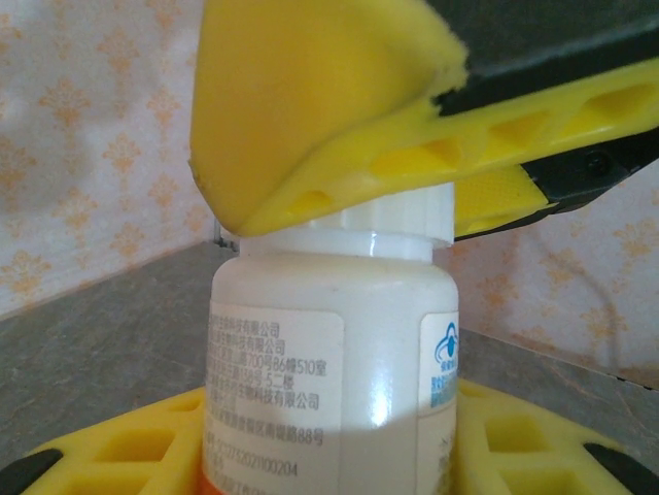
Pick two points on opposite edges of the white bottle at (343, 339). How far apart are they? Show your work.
Actual span ≈ 4.0 cm
Opposite edges: (209, 339), (456, 339)
Span in pixels = 456 - 209 = 247 px
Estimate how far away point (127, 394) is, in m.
0.360
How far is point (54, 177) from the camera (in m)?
0.460
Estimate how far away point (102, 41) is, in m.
0.469
